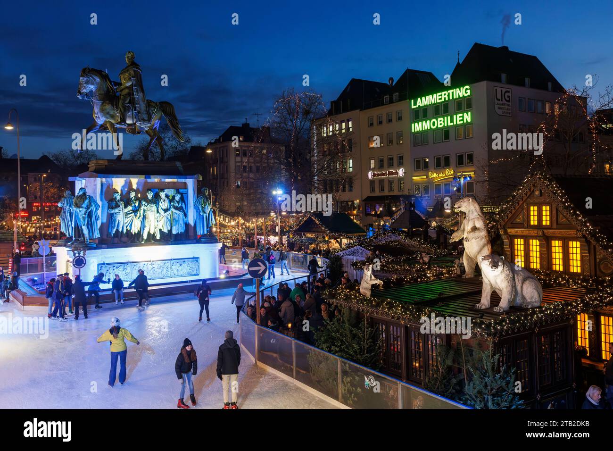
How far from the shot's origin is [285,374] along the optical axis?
13.1m

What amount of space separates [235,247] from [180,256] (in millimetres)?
20113

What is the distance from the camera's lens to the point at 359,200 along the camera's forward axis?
7362 cm

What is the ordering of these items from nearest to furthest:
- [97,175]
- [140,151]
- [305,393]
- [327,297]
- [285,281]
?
[305,393] < [327,297] < [285,281] < [97,175] < [140,151]

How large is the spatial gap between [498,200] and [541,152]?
1280 cm

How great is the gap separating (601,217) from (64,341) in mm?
15691

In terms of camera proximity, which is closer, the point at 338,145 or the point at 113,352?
the point at 113,352

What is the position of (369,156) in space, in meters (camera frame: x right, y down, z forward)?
(7.96, -8.67, 71.75)

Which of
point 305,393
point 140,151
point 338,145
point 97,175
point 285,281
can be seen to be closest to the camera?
point 305,393

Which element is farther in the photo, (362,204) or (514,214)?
(362,204)

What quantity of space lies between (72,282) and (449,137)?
46381 mm

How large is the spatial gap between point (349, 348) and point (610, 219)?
26.1 feet

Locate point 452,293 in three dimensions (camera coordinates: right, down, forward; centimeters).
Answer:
(357, 167, 1389)

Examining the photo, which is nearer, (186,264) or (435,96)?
(186,264)

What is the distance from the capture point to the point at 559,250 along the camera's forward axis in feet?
51.7

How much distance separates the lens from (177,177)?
92.6ft

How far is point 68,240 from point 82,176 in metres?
3.10

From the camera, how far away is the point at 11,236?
1957 inches

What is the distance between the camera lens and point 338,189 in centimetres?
7231

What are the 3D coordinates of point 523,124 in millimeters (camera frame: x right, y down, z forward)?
(22293, -10358, 58406)

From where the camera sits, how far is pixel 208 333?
705 inches

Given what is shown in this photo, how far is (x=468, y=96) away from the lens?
2315 inches

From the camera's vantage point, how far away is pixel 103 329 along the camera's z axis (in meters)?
19.0
